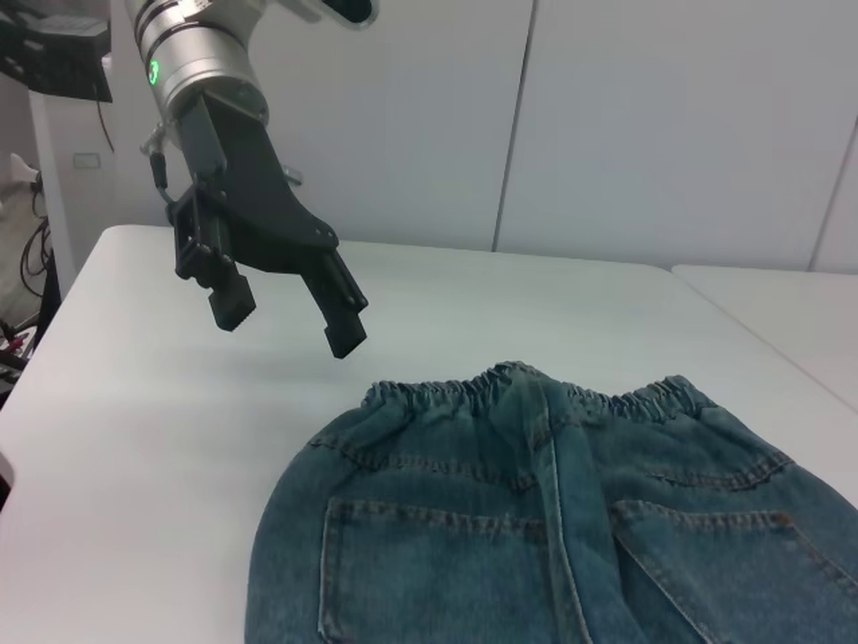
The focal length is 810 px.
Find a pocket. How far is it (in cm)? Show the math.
Position in the image: (412, 573)
Edge pixels: (322, 571), (547, 571)
Size in pixels = 547 - 322 = 225 px
Actual size ~ 10.5 cm
Distance = focal length * actual size / size in pixels = 810 * 10.5 / 225 = 37.8 cm
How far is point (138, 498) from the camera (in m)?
0.41
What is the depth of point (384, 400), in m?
0.48
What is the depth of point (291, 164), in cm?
82.4
